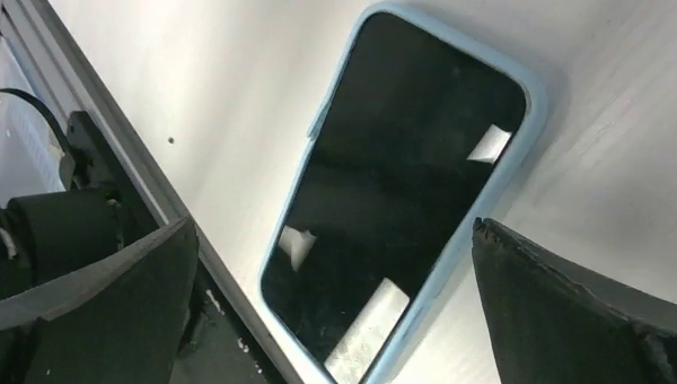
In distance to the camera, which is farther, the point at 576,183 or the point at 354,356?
the point at 354,356

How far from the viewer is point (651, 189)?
0.440ft

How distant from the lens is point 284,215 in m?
0.22

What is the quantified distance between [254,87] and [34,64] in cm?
31.5

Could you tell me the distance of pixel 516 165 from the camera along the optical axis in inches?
6.02

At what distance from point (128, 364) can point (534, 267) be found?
3.45 inches

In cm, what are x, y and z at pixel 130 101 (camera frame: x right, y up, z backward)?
(-14.0, 6.1, -32.5)

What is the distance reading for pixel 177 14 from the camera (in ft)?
0.91

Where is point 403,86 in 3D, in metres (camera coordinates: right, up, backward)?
(0.023, 0.037, -0.170)

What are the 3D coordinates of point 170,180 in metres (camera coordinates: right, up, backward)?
(-0.104, 0.008, -0.303)

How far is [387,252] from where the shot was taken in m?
0.18

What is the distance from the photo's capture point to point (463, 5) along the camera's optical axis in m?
0.16

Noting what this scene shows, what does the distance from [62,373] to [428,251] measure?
120 mm

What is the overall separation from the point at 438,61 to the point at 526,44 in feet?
0.09

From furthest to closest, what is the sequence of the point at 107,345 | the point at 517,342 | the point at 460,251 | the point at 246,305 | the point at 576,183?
the point at 246,305
the point at 460,251
the point at 576,183
the point at 517,342
the point at 107,345

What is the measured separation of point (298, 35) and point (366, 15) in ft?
0.16

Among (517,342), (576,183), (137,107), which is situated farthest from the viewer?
(137,107)

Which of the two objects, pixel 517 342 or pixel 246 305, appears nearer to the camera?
pixel 517 342

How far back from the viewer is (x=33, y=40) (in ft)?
1.43

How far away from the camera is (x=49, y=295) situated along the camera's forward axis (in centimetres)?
8.8

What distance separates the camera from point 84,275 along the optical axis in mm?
99

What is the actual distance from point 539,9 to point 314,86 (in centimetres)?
9.8

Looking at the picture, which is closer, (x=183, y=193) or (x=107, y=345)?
(x=107, y=345)
